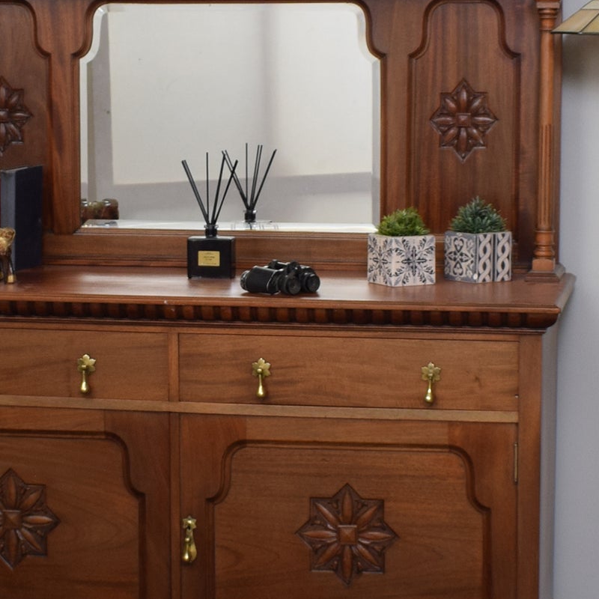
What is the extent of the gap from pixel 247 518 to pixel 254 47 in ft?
3.60

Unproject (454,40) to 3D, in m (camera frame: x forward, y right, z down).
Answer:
(3.30, 0.35, -0.59)

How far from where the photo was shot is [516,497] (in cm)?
292

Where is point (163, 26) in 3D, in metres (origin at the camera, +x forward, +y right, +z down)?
(3.37, -0.32, -0.64)

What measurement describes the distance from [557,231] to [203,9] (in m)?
0.97

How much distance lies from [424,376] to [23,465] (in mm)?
881

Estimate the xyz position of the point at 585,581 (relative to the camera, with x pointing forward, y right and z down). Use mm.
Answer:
(3476, 682, 675)

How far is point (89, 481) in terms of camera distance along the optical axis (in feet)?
9.99

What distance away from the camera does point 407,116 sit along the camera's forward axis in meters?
3.33

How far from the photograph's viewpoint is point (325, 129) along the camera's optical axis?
11.0ft

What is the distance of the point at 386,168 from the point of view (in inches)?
132

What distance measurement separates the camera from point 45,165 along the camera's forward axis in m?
3.45

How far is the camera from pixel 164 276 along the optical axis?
128 inches

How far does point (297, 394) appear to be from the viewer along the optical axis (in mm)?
2944

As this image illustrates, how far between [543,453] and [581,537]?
1.58ft

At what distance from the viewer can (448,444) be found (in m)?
2.92

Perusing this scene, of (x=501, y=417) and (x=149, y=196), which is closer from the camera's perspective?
(x=501, y=417)

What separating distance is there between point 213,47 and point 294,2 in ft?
0.71

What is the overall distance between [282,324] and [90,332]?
0.41m
